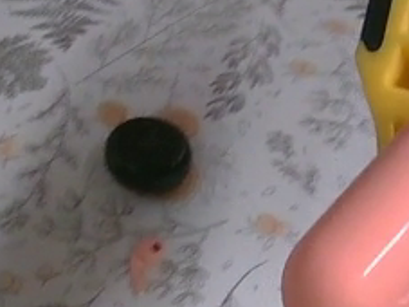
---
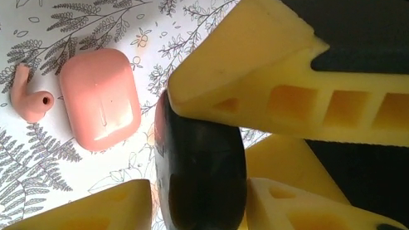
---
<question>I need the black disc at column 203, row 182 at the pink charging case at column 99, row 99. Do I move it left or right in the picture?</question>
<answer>Left</answer>
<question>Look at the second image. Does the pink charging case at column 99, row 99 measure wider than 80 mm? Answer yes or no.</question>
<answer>No</answer>
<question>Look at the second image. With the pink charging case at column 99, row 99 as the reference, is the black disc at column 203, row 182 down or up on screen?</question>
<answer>Down</answer>
